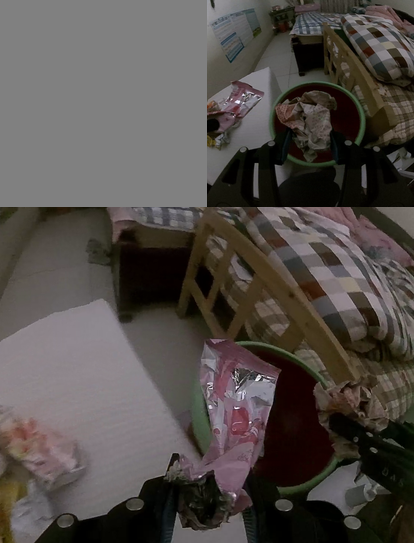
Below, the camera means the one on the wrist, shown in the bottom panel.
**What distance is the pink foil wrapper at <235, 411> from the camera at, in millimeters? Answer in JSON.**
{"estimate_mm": 147}

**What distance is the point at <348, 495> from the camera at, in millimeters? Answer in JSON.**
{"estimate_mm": 499}

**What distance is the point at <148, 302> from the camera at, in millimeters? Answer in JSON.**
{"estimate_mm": 995}

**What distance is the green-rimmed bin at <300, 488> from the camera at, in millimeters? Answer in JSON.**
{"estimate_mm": 250}

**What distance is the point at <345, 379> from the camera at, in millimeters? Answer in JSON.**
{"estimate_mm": 342}

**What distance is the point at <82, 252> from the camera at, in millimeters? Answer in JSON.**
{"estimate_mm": 1239}

